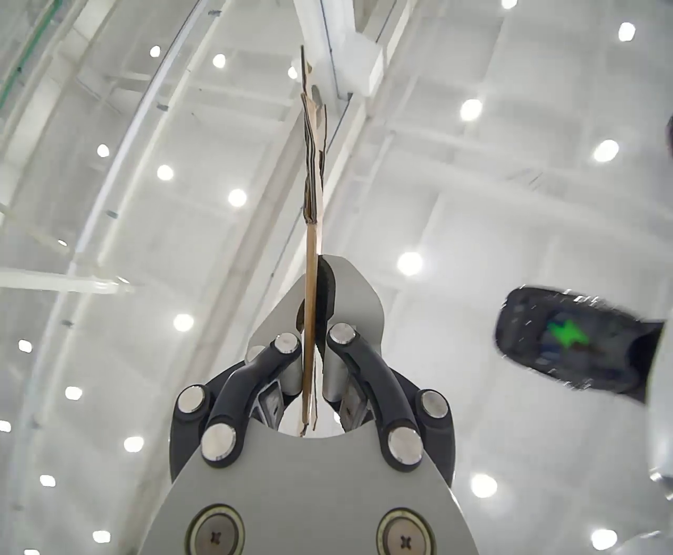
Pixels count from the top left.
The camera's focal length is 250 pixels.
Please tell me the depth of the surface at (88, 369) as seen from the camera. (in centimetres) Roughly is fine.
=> Approx. 404 cm.
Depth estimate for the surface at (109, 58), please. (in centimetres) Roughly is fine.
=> Approx. 360 cm.
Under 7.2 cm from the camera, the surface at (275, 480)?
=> Yes.
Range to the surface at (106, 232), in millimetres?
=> Approx. 3751 mm.
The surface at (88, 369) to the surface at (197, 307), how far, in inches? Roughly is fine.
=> Approx. 89 in.
